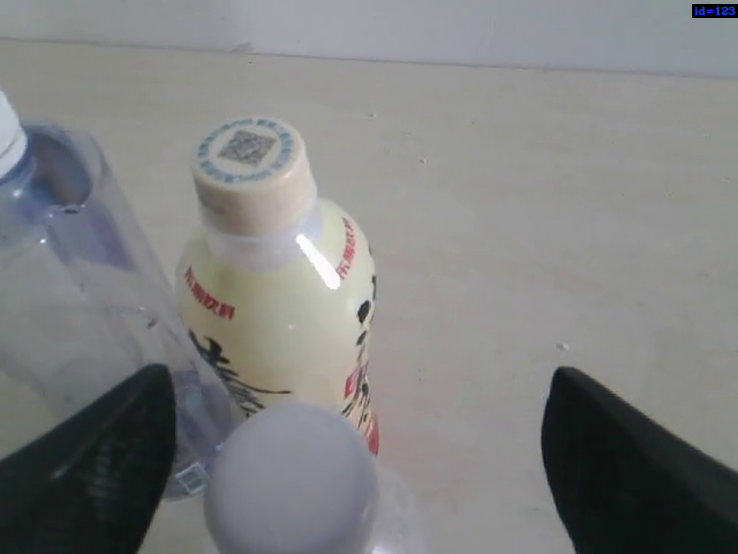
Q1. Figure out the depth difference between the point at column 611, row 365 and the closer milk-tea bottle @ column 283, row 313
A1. ~17.6 cm

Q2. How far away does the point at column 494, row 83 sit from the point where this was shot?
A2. ~52.7 cm

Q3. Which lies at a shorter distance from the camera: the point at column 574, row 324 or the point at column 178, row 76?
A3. The point at column 574, row 324

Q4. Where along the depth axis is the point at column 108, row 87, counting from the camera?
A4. ~53.8 cm

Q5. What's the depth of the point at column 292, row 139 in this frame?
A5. ~14.6 cm

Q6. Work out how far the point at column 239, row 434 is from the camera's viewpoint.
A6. ~11.0 cm

